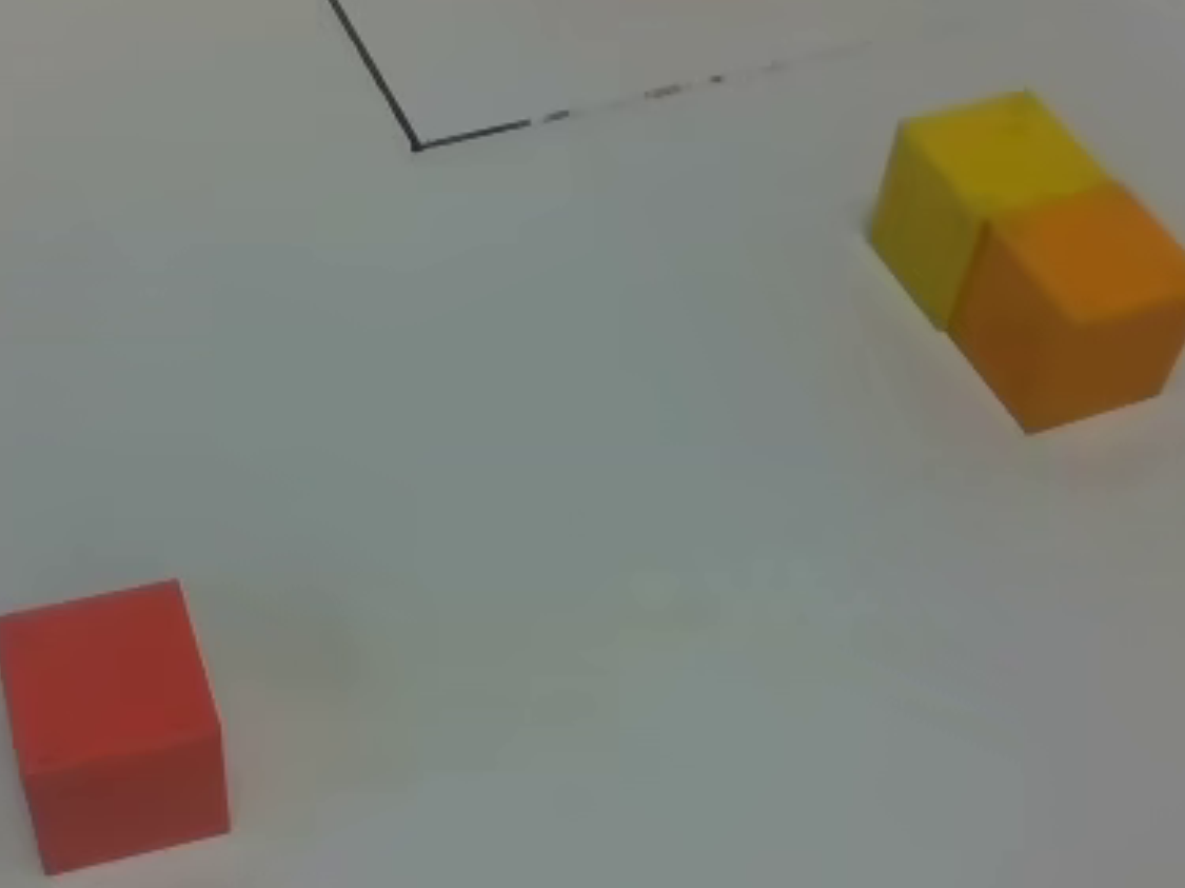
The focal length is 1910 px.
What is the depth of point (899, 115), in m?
0.560
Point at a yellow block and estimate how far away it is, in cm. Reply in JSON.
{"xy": [996, 156], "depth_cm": 48.5}
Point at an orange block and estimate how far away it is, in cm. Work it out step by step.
Location: (1082, 298)
Edge pixels: (997, 218), (1153, 393)
Size in the image = √((1153 - 997)² + (393 - 218)²) = 234 px
Physical size ≈ 6.1 cm
Distance from the camera = focal length · physical size / size in the image = 1910 · 6.1 / 234 = 49.8 cm
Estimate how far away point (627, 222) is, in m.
0.530
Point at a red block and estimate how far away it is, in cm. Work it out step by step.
Location: (105, 674)
Edge pixels: (86, 598), (143, 850)
Size in the image = √((143 - 86)² + (850 - 598)²) = 258 px
Physical size ≈ 5.4 cm
Distance from the camera = focal length · physical size / size in the image = 1910 · 5.4 / 258 = 40.0 cm
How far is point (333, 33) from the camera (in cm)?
57.5
